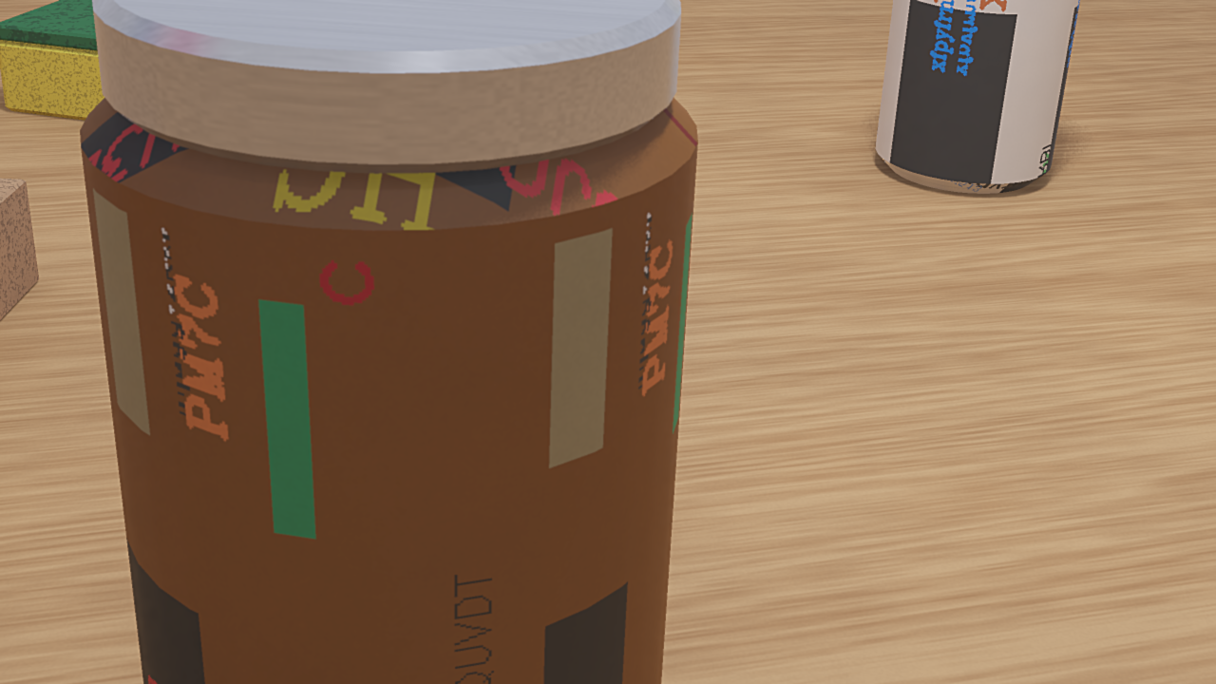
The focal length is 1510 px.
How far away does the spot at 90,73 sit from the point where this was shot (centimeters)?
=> It's about 58.2 centimetres away.
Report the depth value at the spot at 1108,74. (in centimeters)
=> The depth is 71.8 centimetres.
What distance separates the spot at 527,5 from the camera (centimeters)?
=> Approximately 19.7 centimetres.
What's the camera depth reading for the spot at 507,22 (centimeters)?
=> Its depth is about 18.8 centimetres.
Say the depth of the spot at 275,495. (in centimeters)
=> The camera is 19.5 centimetres from the spot at 275,495.
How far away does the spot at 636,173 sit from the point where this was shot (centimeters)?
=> 19.4 centimetres.
